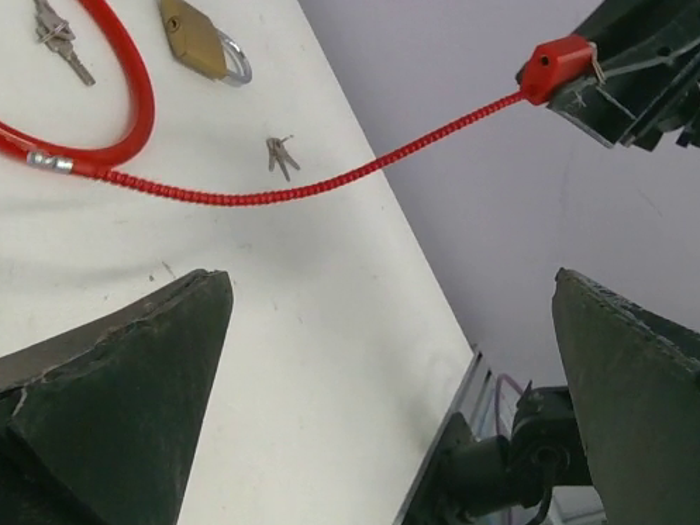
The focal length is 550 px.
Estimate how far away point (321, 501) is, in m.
0.36
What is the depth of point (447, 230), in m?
0.82
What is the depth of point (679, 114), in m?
0.41
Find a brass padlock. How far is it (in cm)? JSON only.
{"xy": [197, 42], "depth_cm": 45.3}
